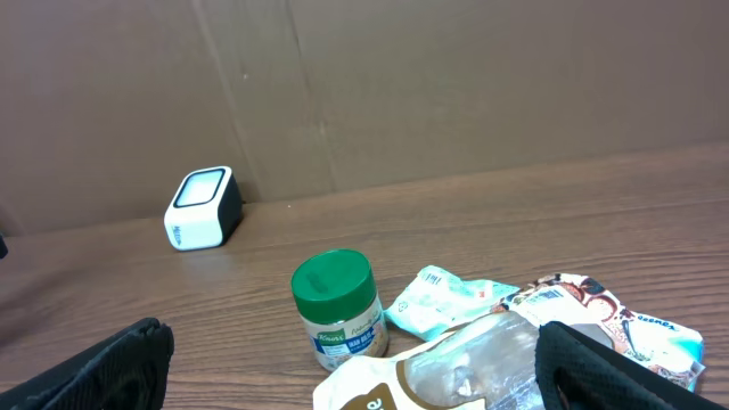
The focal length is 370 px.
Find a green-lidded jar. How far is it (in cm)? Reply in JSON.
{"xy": [333, 308], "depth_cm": 27.0}
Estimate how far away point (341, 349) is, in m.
0.286
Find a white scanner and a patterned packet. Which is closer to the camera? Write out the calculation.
White scanner: pixel (203, 207), depth ≈ 54.9 cm
Patterned packet: pixel (604, 313), depth ≈ 23.7 cm
Compare the depths: 23.7 < 54.9
Answer: patterned packet
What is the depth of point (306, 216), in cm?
59.0
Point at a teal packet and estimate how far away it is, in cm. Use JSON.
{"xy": [444, 301], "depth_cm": 32.7}
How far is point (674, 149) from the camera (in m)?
0.537
